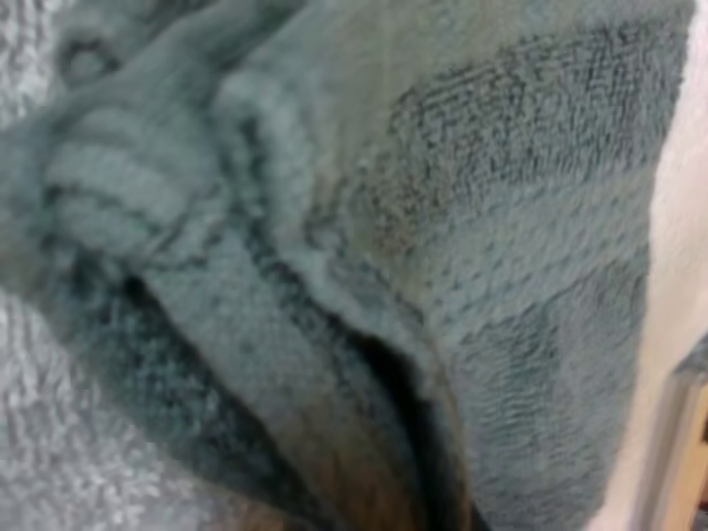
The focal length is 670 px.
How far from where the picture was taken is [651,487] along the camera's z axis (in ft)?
1.234

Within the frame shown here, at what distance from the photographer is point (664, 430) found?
0.360 meters

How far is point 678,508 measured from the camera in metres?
0.376

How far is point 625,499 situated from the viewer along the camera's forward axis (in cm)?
36.2

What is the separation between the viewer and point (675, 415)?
13.92 inches

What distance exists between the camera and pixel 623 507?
1.207ft
